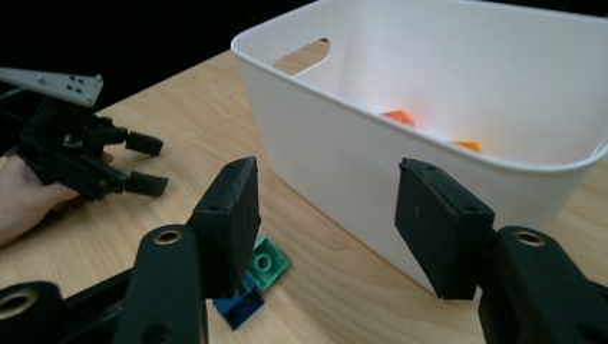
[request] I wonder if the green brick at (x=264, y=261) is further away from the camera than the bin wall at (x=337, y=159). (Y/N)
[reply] Y.
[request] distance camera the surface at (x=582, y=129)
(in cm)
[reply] 23.9 cm.
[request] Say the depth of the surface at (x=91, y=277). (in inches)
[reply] 11.3 in.
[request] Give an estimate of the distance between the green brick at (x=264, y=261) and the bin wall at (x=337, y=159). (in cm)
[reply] 10.8 cm.
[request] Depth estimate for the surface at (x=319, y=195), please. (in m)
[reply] 0.278 m.
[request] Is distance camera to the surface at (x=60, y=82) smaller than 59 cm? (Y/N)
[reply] Y.
